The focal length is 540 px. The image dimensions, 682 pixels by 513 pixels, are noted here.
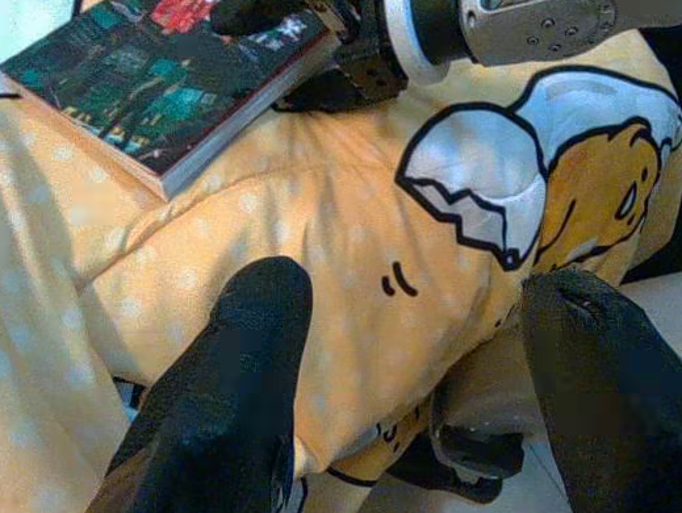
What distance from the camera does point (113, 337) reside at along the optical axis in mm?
274

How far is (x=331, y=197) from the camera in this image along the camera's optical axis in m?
0.33

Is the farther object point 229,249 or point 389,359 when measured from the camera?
point 389,359

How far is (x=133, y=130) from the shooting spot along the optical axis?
30.6 centimetres

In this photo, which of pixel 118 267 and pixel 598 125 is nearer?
pixel 118 267

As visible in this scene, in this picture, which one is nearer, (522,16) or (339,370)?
(522,16)

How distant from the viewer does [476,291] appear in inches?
14.51

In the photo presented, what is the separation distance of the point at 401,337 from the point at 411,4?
20.3cm

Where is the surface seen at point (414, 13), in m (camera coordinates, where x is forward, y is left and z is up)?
(0.255, -0.036, 0.118)

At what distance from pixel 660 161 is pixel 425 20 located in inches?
12.29

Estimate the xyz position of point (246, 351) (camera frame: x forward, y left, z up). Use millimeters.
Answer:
(74, 13, -13)

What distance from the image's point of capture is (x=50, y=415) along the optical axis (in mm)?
227

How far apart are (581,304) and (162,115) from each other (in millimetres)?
285

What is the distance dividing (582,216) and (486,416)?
0.629 ft

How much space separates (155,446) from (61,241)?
0.25 metres

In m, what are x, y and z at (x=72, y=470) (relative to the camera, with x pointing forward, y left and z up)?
(0.223, 0.108, -0.086)

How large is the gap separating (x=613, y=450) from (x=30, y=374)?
0.741 ft

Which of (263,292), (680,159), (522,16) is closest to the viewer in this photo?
(263,292)

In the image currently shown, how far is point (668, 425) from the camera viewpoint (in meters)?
0.06

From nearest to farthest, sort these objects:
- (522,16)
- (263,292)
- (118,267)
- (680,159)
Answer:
1. (263,292)
2. (522,16)
3. (118,267)
4. (680,159)

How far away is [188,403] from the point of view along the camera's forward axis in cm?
6.6

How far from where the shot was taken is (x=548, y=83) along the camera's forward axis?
0.38 metres

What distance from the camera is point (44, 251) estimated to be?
267 mm
